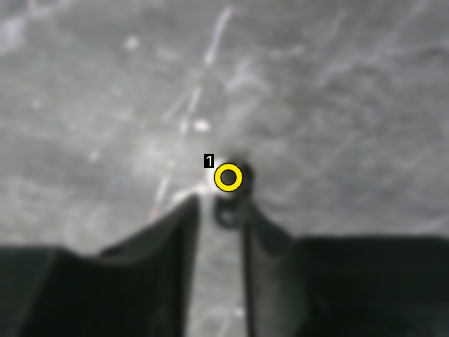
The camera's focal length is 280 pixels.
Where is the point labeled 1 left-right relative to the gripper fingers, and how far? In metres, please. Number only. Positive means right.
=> +0.002
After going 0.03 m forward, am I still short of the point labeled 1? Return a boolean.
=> false
